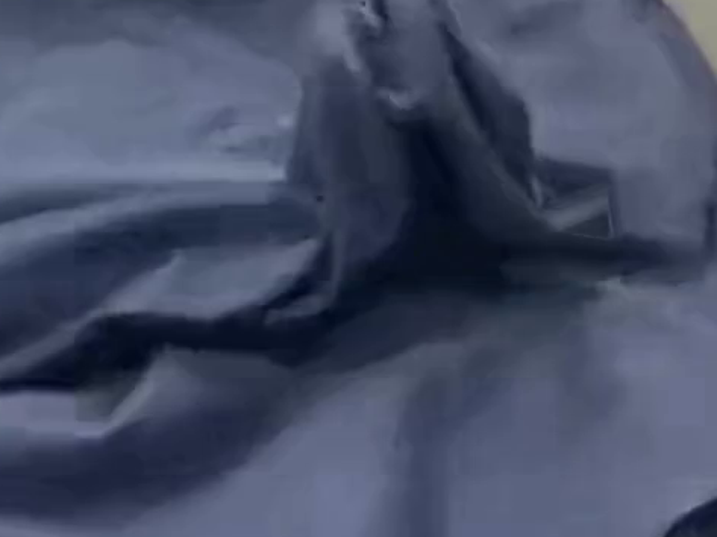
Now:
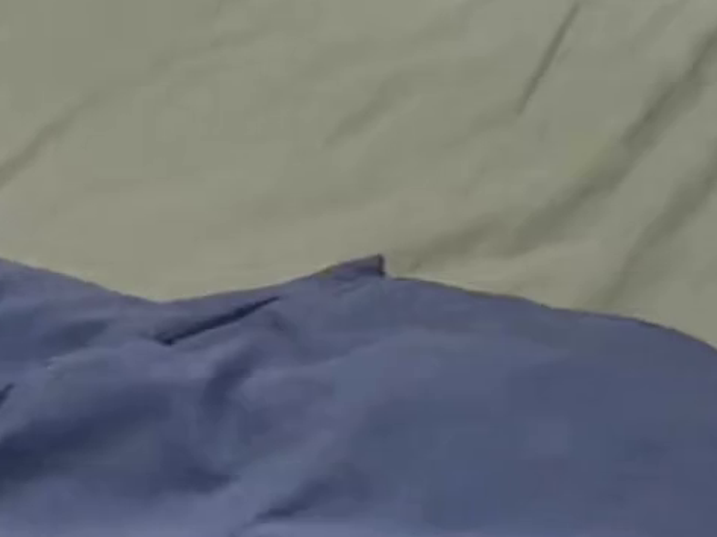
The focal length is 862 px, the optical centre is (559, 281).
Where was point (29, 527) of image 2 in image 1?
out of view
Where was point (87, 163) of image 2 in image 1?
out of view
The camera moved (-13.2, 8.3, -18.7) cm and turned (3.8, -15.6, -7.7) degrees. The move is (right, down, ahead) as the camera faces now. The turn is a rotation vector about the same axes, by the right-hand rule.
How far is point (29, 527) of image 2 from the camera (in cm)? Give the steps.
Same point in image 1: out of view, so can't triangulate
Depth: about 18.0 cm
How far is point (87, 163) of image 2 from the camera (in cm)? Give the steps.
Same point in image 1: out of view, so can't triangulate
Depth: about 33.4 cm
